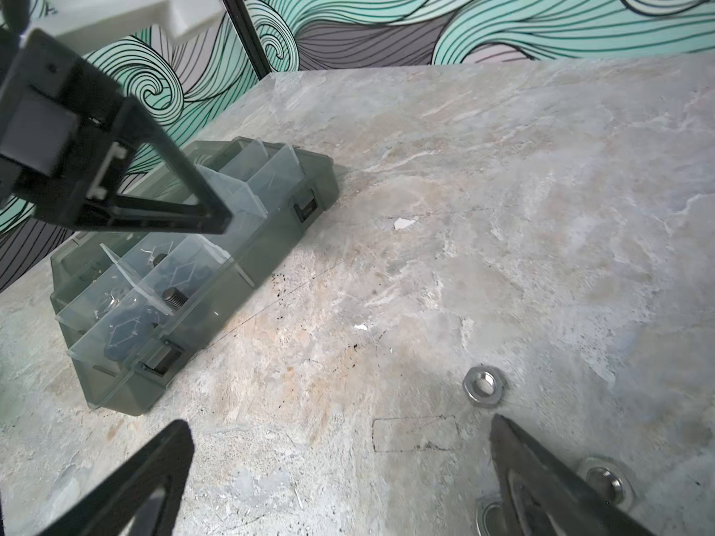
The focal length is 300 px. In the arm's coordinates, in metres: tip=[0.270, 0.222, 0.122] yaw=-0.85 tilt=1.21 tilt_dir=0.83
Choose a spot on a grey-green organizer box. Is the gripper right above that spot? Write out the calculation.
Grey-green organizer box: pixel (124, 387)
Going straight down, the gripper lands at: (392, 488)
Offset right in the picture ≈ -0.200 m
Offset up in the picture ≈ 0.066 m
Picture right, in the arm's axes = (cos(yaw), sin(yaw)) = (cos(-0.85), sin(-0.85)) = (0.660, -0.751)
Picture up, in the arm's axes = (-sin(yaw), cos(yaw)) = (0.751, 0.660)
Move = offset right × picture right + offset up × picture up = -0.200 × (0.660, -0.751) + 0.066 × (0.751, 0.660) = (-0.082, 0.194) m
Target = tip + move = (0.270, 0.222) + (-0.082, 0.194) = (0.188, 0.416) m
Distance to move = √((-0.082)² + 0.194²) = 0.211 m
Lined up (within 0.02 m)? 0.211 ≥ 0.02, so no
